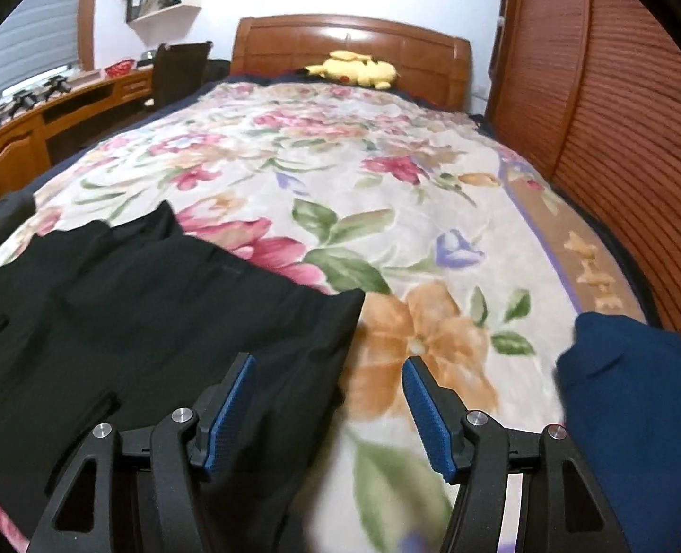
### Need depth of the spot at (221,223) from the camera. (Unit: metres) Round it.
0.35

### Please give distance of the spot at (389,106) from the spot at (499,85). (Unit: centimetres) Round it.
61

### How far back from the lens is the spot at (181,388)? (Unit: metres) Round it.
0.15

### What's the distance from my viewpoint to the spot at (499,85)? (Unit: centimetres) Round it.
107

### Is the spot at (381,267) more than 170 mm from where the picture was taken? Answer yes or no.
Yes.

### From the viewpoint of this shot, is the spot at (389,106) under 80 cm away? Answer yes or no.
No.

